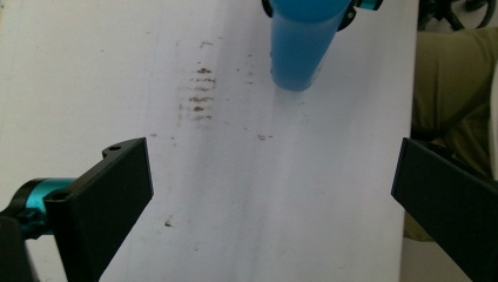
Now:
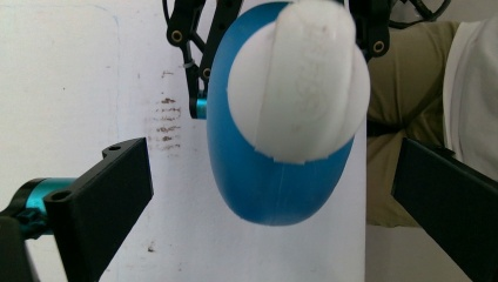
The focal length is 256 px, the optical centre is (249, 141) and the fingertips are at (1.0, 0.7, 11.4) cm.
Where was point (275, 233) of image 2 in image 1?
[300, 222]
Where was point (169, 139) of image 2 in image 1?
[201, 109]
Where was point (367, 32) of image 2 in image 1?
out of view
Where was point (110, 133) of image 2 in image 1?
[143, 98]
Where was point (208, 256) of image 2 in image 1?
[227, 238]
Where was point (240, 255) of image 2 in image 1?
[261, 241]
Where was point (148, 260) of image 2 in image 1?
[164, 235]
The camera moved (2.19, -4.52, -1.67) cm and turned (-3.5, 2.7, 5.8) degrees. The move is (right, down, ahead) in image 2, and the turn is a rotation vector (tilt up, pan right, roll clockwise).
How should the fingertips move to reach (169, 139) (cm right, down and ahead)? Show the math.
In image 1: (201, 109)
Lens distortion: small
Without the rotation = (201, 109) rotated by (3.5, -2.7, -5.8) degrees = (184, 98)
Parallax in y = 98 - 139 = -41 px
Pixels from centre = 98 - 141 = -43 px
Depth = (focal length * move down - pixels from centre * move ahead) / parallax = (256 * (-4.52) - (-43) * (-1.67)) / (-41) = (-1157.12 - 71.81) / (-41) = -1228.93 / (-41) = 30.0 cm
Right of the camera = (x - centre x) * depth / focal length = (169 - 249) * 30.0 / 256 = -9.4 cm
Down from the camera = (y - centre y) * depth / focal length = (139 - 141) * 30.0 / 256 = -0.2 cm
From the fingertips = (right, down, depth) - fingertips = (-9.4, -0.2, 30.0) - (1.0, 0.7, 11.4) = (-10.4, -0.9, 18.6) cm
Would closing now pinch that exact spot? no
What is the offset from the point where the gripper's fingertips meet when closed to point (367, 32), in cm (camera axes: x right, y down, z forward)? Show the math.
In image 1: out of view, so can't triangulate
Depth by eye ~ 12.7 cm
Right of the camera = (x - centre x) * depth / focal length = (367 - 249) * 12.7 / 256 = 5.9 cm
Down from the camera = (y - centre y) * depth / focal length = (32 - 141) * 12.7 / 256 = -5.4 cm
From the fingertips = (right, down, depth) - fingertips = (5.9, -5.4, 12.7) - (1.0, 0.7, 11.4) = (4.9, -6.1, 1.3) cm
Would closing now pinch that exact spot? no
